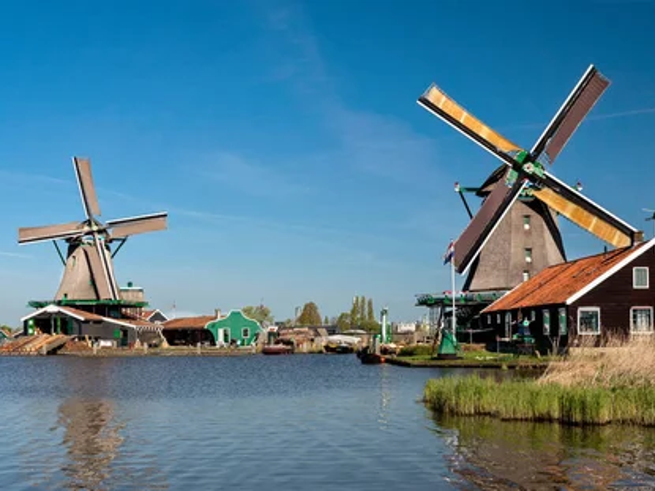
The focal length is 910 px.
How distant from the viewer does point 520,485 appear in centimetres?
1615

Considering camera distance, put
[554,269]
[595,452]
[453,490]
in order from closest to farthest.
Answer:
[453,490] < [595,452] < [554,269]

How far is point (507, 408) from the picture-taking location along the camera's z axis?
24.6 m

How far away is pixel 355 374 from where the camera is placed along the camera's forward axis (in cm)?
4832

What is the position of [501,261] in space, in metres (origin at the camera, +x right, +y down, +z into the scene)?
(12.46, 1.13, 65.26)

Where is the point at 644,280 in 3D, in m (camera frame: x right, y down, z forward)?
(16.83, 1.84, 48.41)

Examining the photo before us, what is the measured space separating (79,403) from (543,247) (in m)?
41.3

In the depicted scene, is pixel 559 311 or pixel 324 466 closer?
pixel 324 466

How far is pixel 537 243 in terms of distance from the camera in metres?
65.2

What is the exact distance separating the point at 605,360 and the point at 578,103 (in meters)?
32.6

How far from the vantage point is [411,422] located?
25.2 meters

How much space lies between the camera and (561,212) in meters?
57.1

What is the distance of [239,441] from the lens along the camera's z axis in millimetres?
21977

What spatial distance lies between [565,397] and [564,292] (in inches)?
1064

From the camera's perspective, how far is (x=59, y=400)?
34.0m

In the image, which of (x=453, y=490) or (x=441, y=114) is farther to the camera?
(x=441, y=114)

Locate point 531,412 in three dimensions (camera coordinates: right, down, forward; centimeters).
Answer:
(541, 445, 2421)

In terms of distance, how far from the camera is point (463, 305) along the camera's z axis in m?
66.7

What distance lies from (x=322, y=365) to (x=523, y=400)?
38.6 meters

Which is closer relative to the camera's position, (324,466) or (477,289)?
(324,466)

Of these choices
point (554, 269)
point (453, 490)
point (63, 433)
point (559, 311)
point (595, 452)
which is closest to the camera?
point (453, 490)

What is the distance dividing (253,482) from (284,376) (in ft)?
105

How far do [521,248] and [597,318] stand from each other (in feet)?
55.6
